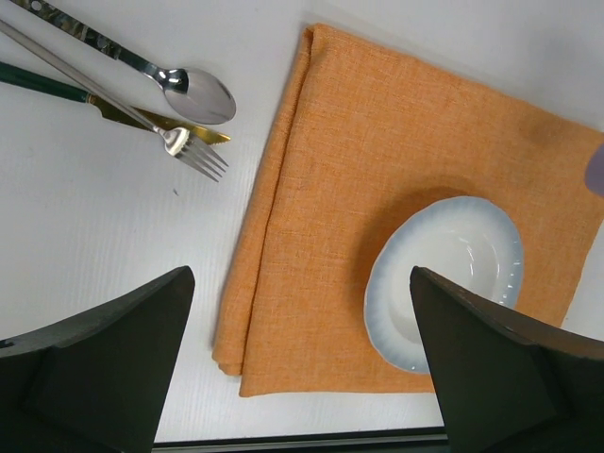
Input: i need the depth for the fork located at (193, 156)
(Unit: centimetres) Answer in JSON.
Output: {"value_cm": 32.7}
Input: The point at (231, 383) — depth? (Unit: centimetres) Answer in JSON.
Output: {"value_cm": 40.1}
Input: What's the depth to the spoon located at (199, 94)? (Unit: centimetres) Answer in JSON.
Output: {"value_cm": 30.2}
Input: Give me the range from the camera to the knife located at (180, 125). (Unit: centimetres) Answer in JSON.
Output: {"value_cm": 31.8}
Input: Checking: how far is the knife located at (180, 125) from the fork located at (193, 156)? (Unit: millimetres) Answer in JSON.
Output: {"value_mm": 27}
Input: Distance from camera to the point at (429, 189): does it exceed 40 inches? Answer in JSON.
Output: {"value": false}
